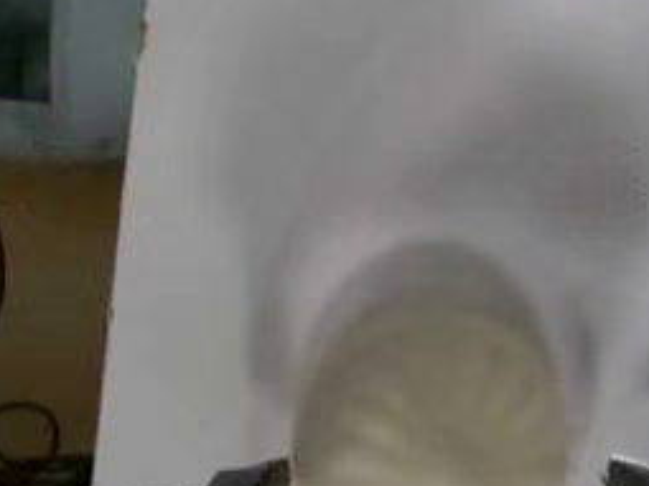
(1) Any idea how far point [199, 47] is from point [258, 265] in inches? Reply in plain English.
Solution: roughly 2.9 inches
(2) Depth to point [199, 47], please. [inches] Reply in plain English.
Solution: It's roughly 10.9 inches from the lens.
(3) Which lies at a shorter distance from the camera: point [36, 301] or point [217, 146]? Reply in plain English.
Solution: Point [217, 146], it seems.
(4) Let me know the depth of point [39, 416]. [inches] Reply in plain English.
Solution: Somewhere near 43.2 inches.
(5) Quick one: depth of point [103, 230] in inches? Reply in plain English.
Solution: That's 42.8 inches.
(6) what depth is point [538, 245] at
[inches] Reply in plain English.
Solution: It's 9.8 inches away.
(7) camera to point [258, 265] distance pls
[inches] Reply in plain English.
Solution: 10.7 inches or so.
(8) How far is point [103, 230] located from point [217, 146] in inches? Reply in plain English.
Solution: Close to 33.4 inches.
